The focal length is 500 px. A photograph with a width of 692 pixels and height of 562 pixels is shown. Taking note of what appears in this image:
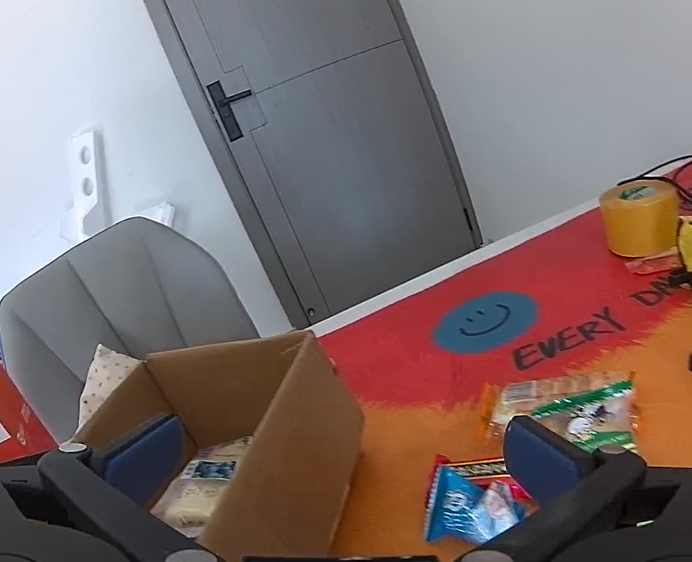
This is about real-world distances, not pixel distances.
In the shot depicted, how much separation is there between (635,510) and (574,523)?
0.074 feet

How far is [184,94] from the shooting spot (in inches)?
66.00

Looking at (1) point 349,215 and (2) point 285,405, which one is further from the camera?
(1) point 349,215

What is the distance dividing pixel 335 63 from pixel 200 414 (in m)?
1.660

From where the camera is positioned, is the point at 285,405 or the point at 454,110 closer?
the point at 285,405

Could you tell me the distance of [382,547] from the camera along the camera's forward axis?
0.255m

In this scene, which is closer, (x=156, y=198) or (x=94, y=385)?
(x=94, y=385)

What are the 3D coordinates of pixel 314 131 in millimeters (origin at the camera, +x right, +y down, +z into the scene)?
(-116, -558, 1823)

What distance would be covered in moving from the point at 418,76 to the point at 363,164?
0.412 meters

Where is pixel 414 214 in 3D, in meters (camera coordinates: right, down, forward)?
(0.274, -0.266, 2.002)

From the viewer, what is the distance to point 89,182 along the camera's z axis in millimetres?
1645

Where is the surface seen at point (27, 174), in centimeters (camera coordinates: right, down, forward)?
(-121.2, -41.6, 161.7)

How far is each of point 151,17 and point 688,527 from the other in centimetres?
195.5

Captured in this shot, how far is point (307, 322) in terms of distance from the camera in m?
2.049

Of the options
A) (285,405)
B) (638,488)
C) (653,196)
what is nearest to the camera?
(638,488)

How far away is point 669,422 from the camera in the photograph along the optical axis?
0.245m

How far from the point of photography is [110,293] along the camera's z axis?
898mm

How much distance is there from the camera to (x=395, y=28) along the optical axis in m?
1.749

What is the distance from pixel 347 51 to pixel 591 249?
60.92 inches

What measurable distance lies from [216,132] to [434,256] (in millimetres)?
1004

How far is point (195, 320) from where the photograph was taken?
93.8cm

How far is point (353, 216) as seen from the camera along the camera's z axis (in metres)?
1.954

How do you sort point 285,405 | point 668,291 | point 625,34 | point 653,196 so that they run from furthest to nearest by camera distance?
point 625,34 > point 653,196 > point 668,291 > point 285,405
